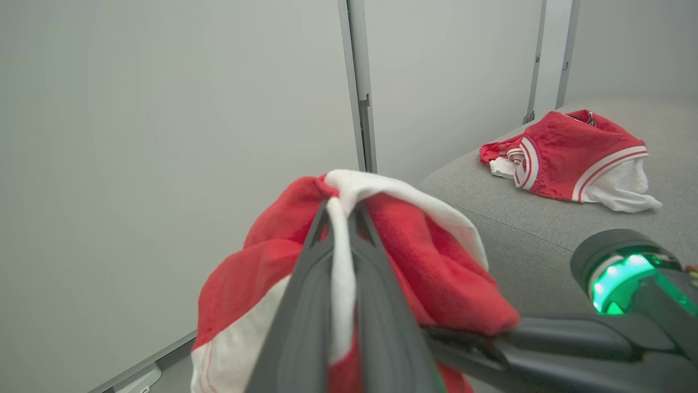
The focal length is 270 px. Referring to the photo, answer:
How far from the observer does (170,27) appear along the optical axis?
44.9 centimetres

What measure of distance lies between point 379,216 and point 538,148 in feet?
1.516

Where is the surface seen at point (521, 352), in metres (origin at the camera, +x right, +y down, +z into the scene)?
(0.050, 0.048, 0.075)

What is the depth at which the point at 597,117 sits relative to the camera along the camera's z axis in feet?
1.343

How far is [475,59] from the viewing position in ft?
3.209

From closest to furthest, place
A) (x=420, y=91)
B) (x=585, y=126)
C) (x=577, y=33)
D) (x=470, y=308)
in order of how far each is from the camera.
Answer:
1. (x=470, y=308)
2. (x=585, y=126)
3. (x=420, y=91)
4. (x=577, y=33)

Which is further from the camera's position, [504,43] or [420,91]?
[504,43]

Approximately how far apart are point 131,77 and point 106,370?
0.610 m

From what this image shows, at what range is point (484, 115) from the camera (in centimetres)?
113.6

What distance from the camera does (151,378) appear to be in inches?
23.66

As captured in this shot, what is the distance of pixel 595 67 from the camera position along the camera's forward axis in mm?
1043

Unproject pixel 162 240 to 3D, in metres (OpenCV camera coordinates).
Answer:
(-0.385, 0.109, 0.538)

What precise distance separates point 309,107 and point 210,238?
1.256 ft

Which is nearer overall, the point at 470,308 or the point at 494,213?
the point at 470,308

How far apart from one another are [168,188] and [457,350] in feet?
1.926

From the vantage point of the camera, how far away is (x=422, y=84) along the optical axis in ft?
2.814

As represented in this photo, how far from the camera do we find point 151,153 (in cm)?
48.5

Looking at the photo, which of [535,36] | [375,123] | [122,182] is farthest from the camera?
[535,36]

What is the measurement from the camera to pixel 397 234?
0.089 meters

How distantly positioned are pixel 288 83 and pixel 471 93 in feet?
2.490

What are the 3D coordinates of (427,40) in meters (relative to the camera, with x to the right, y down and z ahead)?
(0.240, -0.455, 0.809)

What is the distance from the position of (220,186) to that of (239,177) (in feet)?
0.150

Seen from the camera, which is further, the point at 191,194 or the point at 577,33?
the point at 577,33
